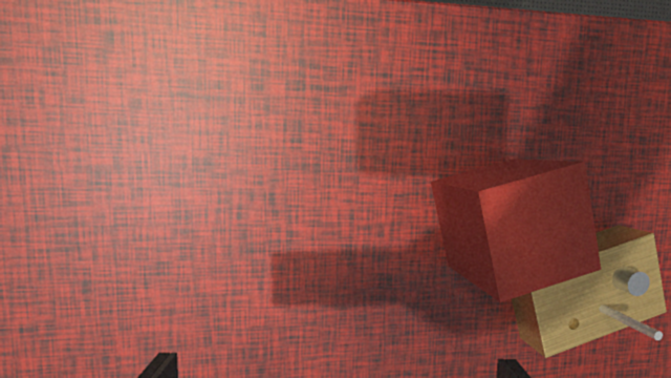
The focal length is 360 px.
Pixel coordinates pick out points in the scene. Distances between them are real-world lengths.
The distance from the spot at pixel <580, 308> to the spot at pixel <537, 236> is 7.3cm.
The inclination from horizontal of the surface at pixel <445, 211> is 90 degrees.
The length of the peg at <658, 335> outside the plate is 2.9cm.
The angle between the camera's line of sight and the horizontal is 80 degrees.
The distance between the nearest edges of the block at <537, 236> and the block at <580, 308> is 0.8cm.
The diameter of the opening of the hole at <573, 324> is 0.6cm.
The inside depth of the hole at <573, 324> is 0.4cm.
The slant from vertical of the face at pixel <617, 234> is 0 degrees.
